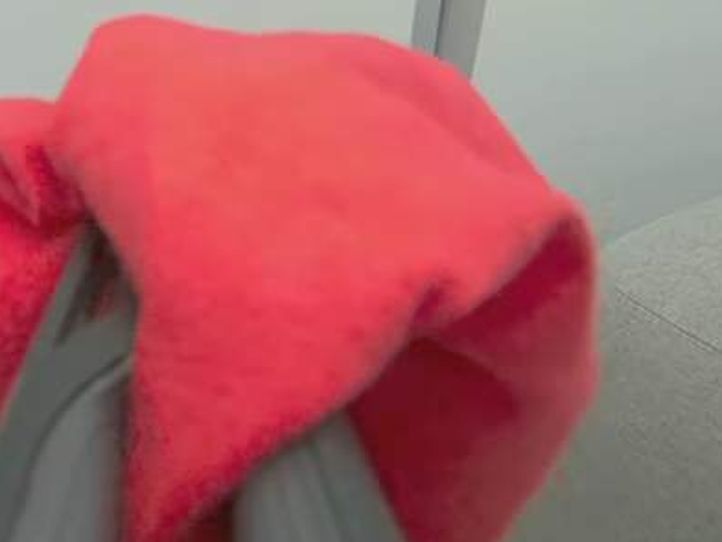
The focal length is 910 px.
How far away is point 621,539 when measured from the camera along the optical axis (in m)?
0.58

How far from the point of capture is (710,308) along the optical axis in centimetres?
56.7

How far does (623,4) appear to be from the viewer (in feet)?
2.96

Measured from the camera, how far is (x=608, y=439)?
1.887ft

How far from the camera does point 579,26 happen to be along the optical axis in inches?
34.70

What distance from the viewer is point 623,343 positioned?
1.892 ft

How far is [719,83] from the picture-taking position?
1.06 metres
